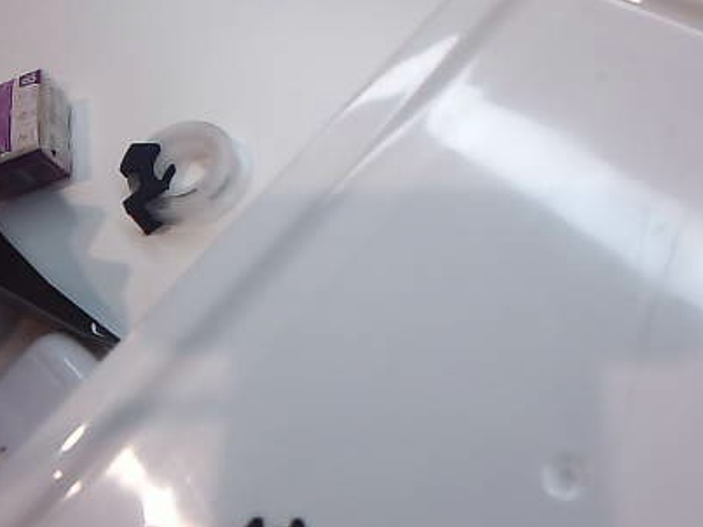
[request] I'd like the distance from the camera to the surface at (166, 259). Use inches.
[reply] about 13.5 inches
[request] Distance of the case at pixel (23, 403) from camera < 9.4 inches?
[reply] no
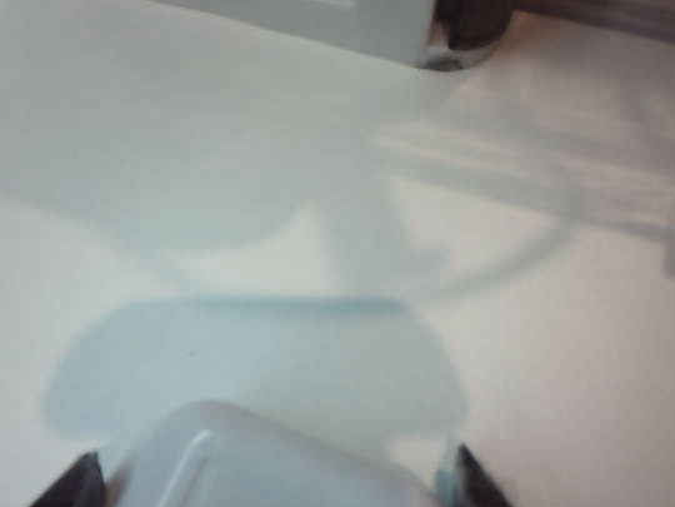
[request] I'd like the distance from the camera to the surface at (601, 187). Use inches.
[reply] about 5.3 inches
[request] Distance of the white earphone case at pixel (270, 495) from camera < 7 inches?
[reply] yes
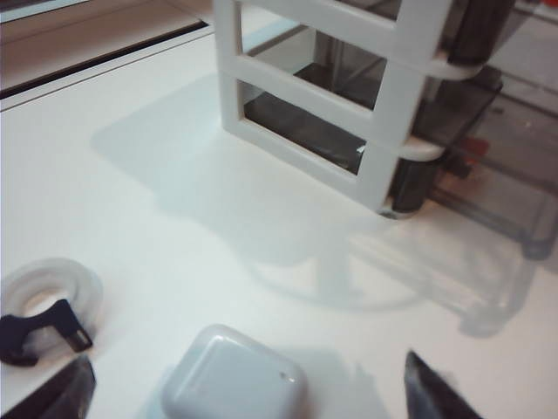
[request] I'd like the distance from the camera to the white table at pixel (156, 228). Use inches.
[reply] about 9.3 inches
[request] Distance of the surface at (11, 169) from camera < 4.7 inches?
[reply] no
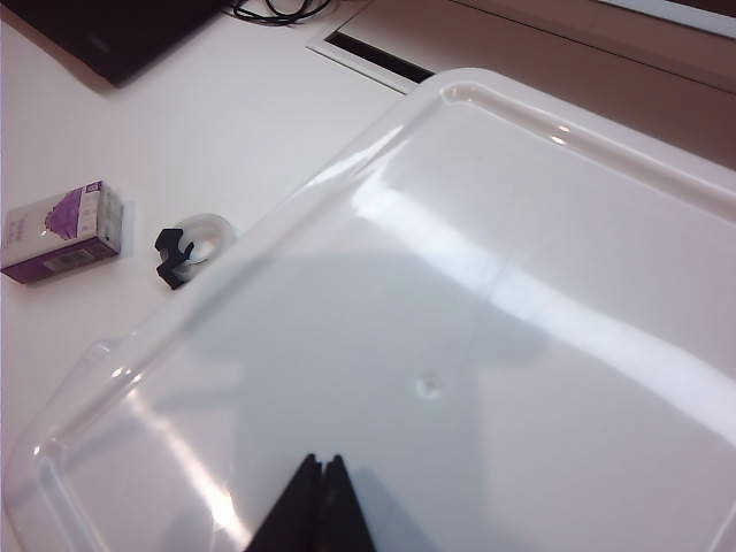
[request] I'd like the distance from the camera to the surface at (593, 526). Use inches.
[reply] about 8.7 inches
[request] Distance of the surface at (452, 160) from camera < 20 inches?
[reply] yes
